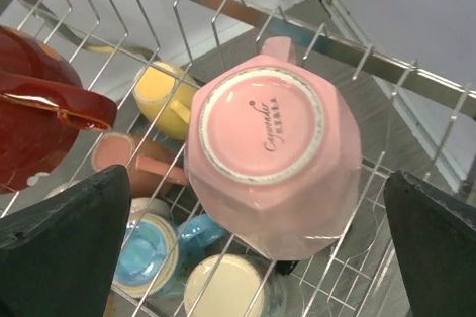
Input: Can you tell me which way the gripper should slide sideways to line up with the pale yellow cup?
(A) left
(B) right
Output: (A) left
Input: To get the pale yellow cup onto the pink mug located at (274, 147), is the required image direction down or up?
(A) up
(B) down
Output: (B) down
Input: The pink mug is the destination. Which way should the pale yellow cup be pushed: left or right?
(A) right
(B) left
Output: (A) right
Input: Suppose the pale yellow cup doesn't move. Would the pink mug have to travel farther from the camera or closer to the camera to reach it?
(A) closer
(B) farther
Output: (B) farther
